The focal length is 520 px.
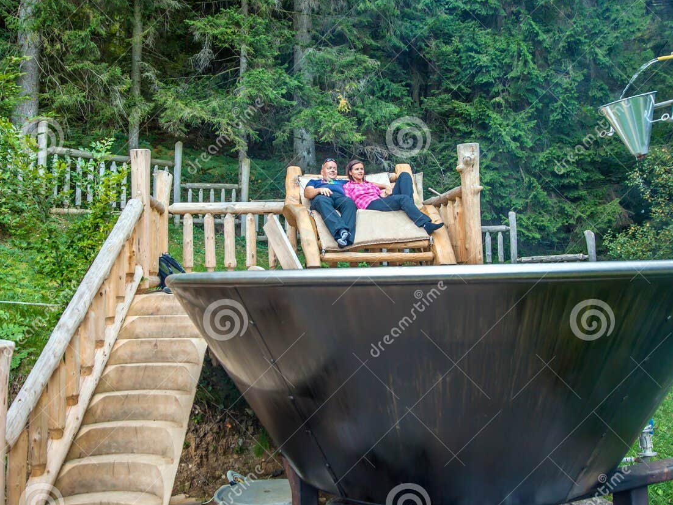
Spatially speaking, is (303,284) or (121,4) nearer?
(303,284)

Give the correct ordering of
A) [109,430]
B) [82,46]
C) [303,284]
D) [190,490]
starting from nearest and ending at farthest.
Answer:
[303,284]
[109,430]
[190,490]
[82,46]

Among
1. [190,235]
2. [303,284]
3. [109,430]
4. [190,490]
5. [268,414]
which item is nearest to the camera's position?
[303,284]

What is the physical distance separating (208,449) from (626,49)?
9.74 m

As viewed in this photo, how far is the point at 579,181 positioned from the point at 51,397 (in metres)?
8.84

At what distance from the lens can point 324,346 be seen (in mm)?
1463

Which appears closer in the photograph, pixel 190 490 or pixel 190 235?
pixel 190 490

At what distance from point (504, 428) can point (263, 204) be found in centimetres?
276

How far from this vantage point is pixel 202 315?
1.76 m

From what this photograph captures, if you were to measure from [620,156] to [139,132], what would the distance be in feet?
27.0

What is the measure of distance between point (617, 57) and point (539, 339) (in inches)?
378

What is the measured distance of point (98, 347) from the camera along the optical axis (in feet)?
8.56

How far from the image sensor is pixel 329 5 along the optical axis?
8614 mm

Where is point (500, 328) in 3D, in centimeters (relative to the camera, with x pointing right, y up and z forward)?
(41, -19, 133)

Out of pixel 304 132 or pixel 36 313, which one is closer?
pixel 36 313

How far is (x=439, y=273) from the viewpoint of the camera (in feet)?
4.17

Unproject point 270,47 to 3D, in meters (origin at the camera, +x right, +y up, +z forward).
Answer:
(-1.08, 3.33, 8.37)

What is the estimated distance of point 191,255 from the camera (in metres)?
3.75

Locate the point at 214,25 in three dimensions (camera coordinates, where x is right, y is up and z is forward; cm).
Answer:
(-195, 362, 819)

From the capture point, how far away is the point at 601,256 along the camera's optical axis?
27.0 feet

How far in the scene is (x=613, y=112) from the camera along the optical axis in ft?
7.94

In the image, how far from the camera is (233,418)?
3400mm

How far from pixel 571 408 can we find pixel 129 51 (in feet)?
30.0
